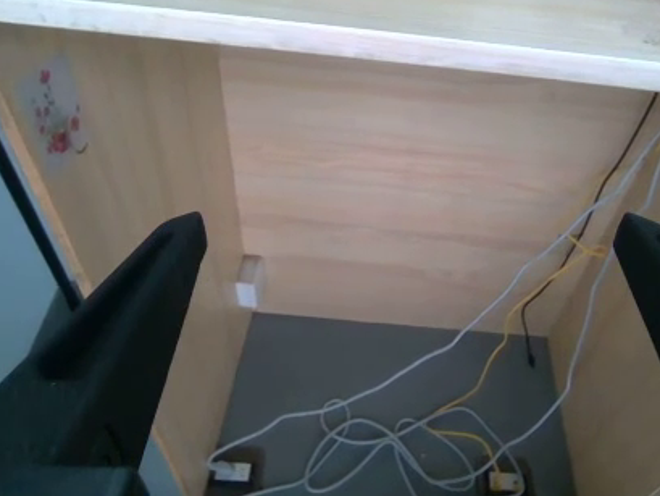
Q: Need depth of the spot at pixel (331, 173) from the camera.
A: about 101.4 cm
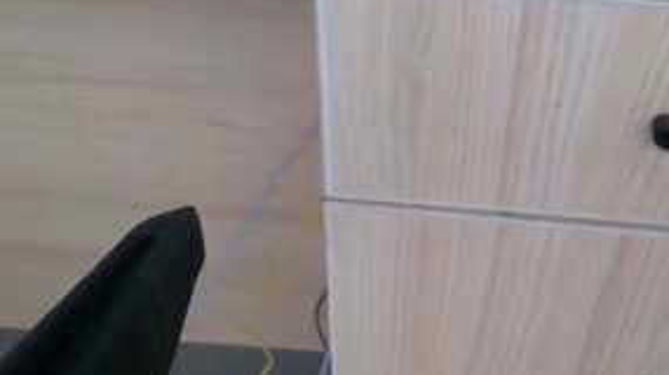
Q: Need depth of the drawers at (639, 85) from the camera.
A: about 35.0 cm
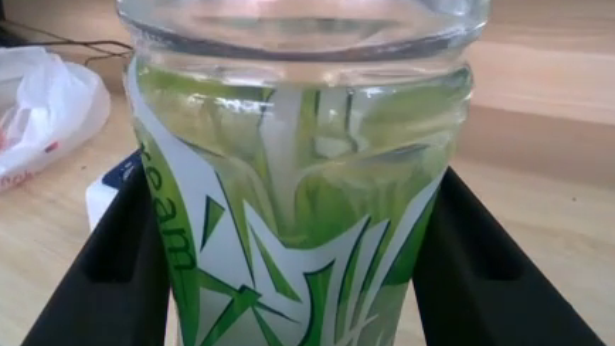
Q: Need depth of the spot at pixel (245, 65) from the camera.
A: about 7.1 cm
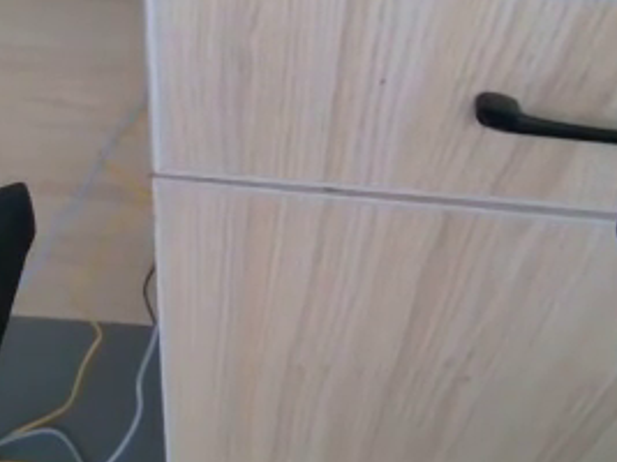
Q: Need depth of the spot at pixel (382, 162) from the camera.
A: about 41.7 cm
